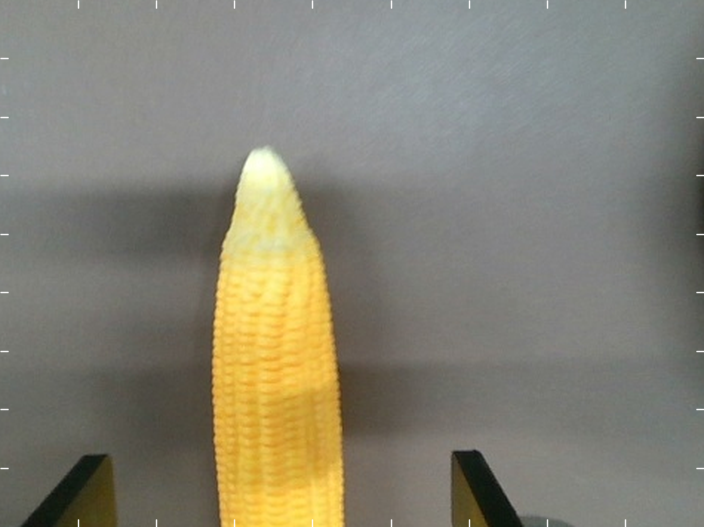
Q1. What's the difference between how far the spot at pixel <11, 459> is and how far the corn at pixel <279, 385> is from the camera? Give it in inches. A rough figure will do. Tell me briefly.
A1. Just about 2 in.

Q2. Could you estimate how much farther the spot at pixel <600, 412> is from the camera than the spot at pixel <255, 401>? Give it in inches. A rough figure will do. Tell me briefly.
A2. Just about 2 in.

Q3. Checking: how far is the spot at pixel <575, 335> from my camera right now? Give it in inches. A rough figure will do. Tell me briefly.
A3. Its depth is about 9 in.

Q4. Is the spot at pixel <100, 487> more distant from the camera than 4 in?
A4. yes

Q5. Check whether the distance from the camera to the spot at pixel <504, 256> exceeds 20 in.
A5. no

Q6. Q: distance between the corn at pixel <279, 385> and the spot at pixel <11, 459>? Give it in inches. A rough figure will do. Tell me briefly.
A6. Close to 6 in.

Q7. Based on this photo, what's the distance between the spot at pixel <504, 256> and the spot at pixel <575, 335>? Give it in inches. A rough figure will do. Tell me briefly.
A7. I'd say 2 in.

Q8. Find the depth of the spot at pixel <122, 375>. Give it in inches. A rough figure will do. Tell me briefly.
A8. Somewhere near 9 in.

